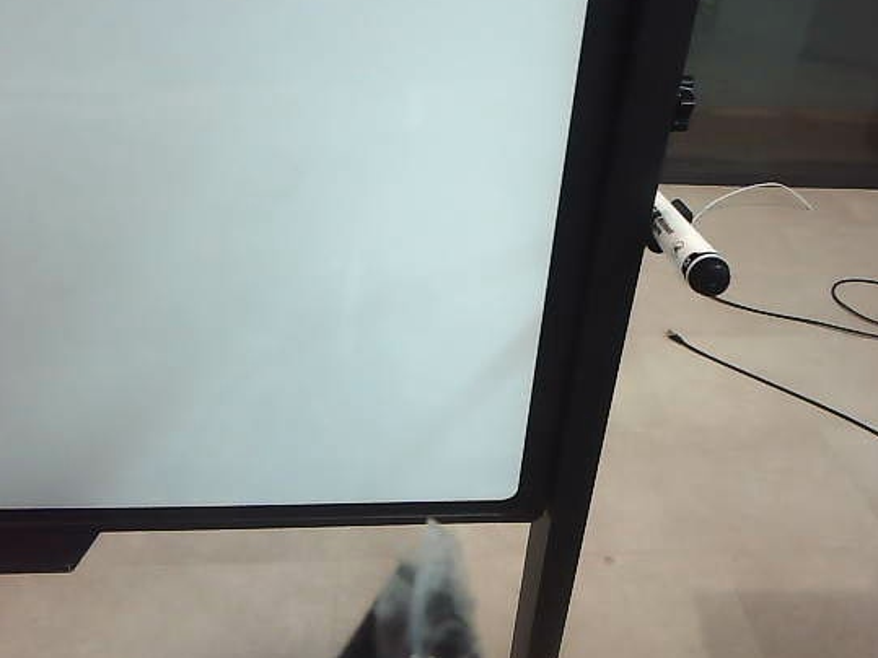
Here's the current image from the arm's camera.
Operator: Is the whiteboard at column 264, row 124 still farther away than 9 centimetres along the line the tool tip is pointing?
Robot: yep
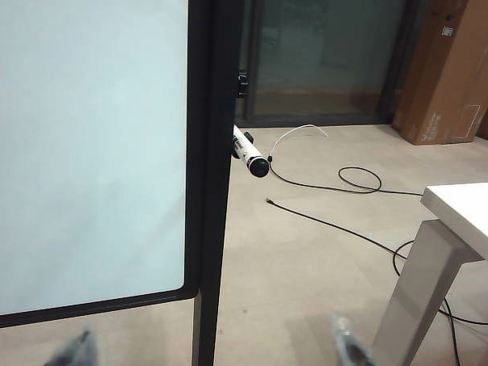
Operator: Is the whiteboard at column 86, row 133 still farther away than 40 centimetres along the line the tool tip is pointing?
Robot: nope
